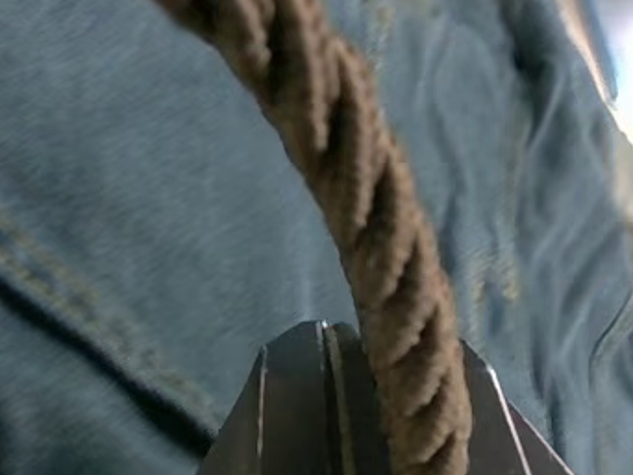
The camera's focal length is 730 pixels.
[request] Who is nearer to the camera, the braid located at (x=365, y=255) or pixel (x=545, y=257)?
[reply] The braid located at (x=365, y=255).
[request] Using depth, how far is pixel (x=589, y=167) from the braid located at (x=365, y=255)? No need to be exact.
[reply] Approximately 30 centimetres.
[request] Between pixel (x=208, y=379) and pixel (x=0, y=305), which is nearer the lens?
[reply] Pixel (x=0, y=305).
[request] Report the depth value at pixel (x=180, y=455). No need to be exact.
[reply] Approximately 13 centimetres.
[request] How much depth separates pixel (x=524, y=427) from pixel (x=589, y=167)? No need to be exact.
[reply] Approximately 26 centimetres.
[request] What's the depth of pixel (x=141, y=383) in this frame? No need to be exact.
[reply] Approximately 13 centimetres.
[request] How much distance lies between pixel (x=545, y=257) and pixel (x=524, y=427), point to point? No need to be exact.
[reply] Approximately 24 centimetres.
